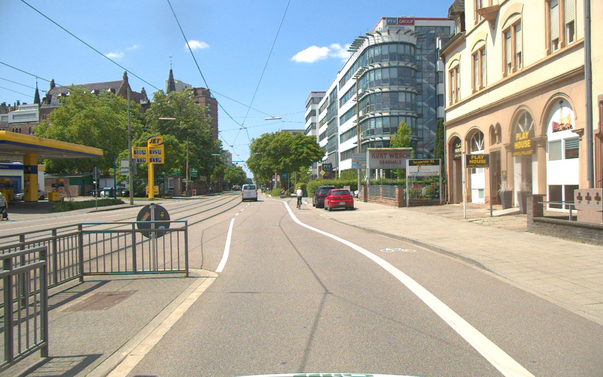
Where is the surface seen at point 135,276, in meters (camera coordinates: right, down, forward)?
(-2.92, 1.48, 8.66)

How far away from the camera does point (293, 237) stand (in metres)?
15.3

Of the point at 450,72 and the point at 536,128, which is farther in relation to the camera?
the point at 450,72

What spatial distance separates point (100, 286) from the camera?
8.01 m

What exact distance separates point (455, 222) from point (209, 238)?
891cm

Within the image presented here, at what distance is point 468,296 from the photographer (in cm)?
705

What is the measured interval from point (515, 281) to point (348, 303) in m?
3.33

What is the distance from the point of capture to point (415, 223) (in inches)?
738

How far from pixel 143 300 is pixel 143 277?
1747 millimetres

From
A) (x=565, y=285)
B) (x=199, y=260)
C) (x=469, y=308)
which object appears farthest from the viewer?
(x=199, y=260)

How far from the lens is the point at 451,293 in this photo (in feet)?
23.6

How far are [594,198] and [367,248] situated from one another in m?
6.09

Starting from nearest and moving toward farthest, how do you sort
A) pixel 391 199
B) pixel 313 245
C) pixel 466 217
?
pixel 313 245, pixel 466 217, pixel 391 199

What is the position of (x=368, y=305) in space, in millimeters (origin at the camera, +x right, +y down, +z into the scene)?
(792, 1470, 6502)

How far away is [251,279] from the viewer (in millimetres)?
8303

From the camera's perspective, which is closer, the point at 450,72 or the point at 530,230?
the point at 530,230

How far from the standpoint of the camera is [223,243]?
45.3 feet

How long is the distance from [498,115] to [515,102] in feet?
6.05

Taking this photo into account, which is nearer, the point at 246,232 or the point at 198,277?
the point at 198,277

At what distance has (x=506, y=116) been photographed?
23175 mm

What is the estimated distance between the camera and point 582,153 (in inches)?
678

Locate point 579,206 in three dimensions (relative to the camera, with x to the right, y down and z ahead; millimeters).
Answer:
(7426, 552, 13766)

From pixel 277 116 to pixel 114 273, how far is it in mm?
42642
